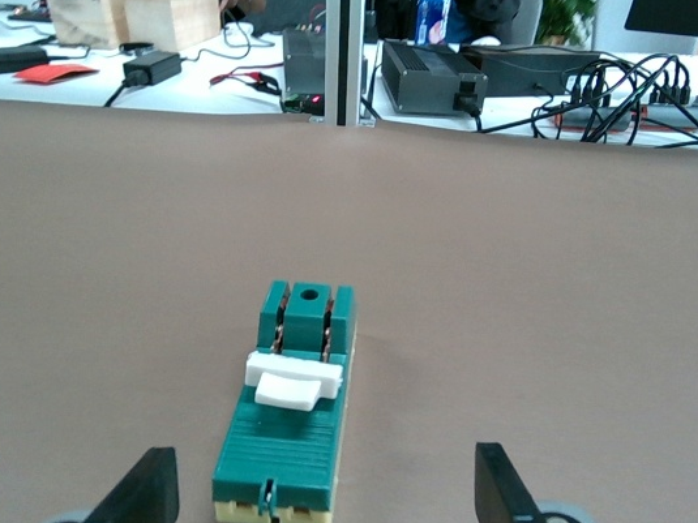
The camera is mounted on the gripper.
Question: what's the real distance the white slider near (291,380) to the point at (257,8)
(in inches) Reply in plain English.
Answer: Measured in 3D, the distance from the white slider near (291,380) to the point at (257,8) is 65.6 inches.

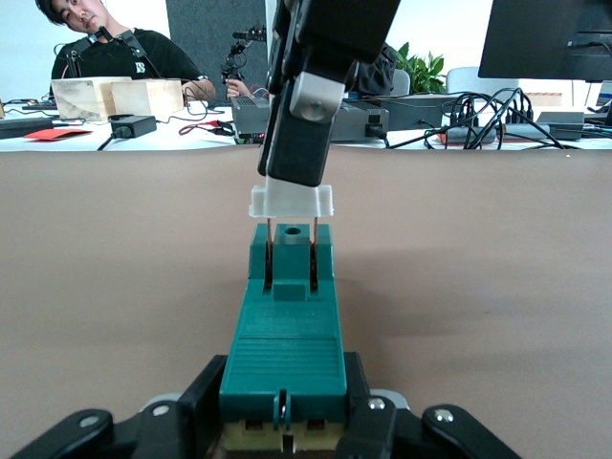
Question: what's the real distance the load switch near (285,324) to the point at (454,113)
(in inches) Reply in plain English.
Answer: Measured in 3D, the distance from the load switch near (285,324) to the point at (454,113) is 26.3 inches.

